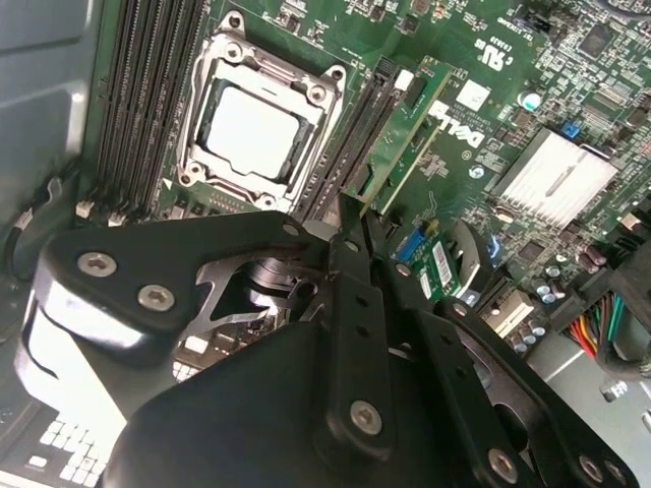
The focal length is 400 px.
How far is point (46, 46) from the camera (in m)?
0.175
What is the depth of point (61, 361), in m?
0.074
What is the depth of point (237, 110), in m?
0.212
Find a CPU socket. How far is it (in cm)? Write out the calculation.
Pixel: (260, 119)
Opposite edges: (192, 90), (323, 150)
Span in pixels = √((323 − 192)² + (150 − 90)²) = 144 px
Real span ≈ 7.6 cm
Depth = focal length × real span / span in pixels = 400 × 7.6 / 144 = 21.1 cm
